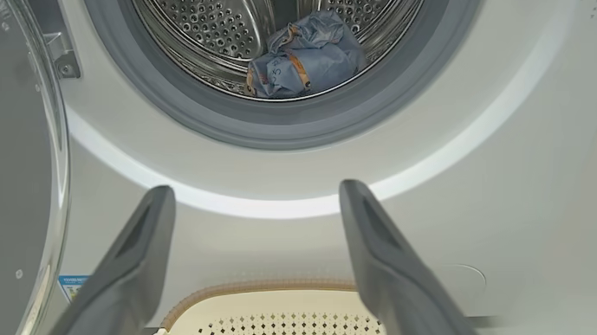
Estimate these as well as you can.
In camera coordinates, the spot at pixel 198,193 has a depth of 447 mm.
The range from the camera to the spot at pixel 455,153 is 427 mm.
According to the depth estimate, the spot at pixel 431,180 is 437 mm from the camera.
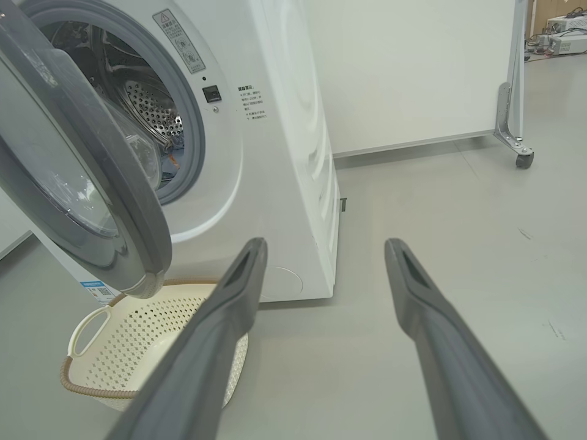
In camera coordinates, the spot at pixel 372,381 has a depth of 498 mm.
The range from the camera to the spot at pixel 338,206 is 933 mm.
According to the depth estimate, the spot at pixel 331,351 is 567 mm from the camera.
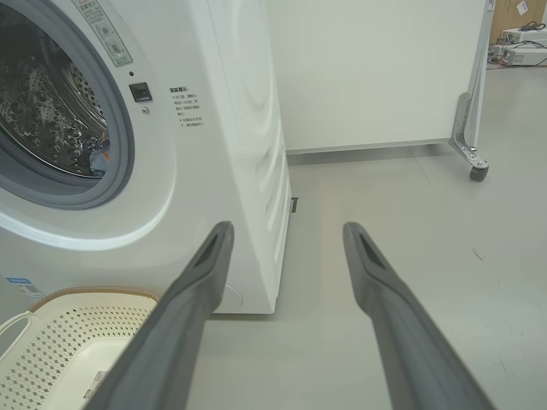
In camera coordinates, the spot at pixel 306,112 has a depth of 977 mm.
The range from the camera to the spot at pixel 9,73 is 567 mm.
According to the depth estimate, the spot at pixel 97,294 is 529 mm from the camera.
